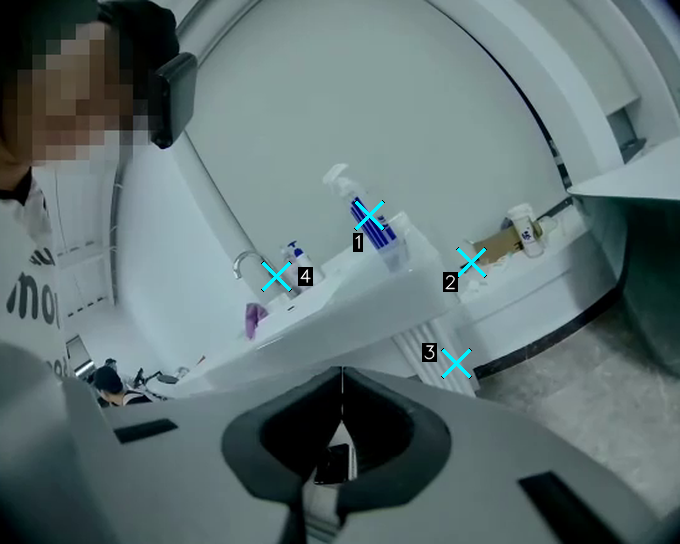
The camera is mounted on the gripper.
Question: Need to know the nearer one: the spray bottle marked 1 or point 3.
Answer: point 3

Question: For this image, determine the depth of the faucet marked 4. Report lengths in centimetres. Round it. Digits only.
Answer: 71

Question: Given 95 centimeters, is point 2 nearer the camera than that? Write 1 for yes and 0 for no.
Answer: 1

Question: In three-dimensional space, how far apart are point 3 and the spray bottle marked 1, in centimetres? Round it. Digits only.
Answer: 34

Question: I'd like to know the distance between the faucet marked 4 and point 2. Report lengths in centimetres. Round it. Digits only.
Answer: 84

